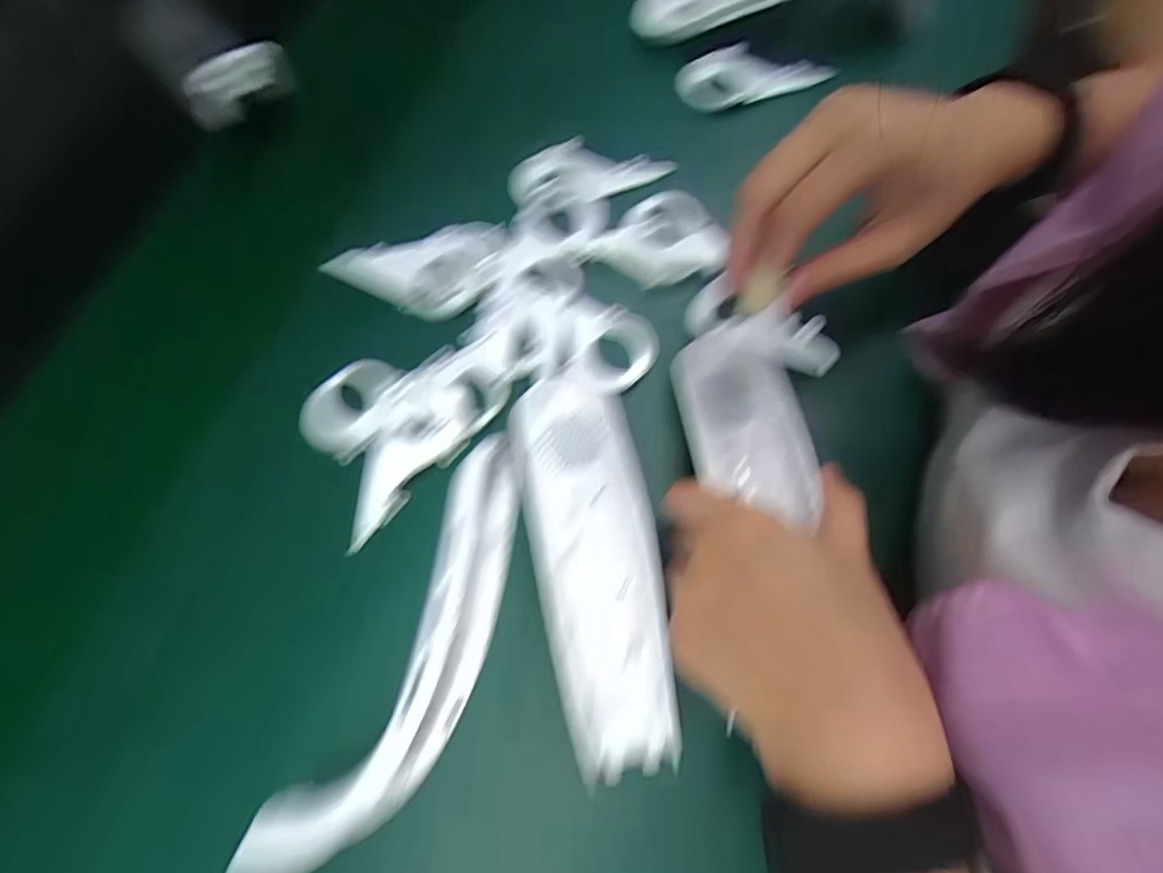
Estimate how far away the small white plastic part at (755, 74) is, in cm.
39.1
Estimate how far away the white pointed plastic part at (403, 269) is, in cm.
33.8
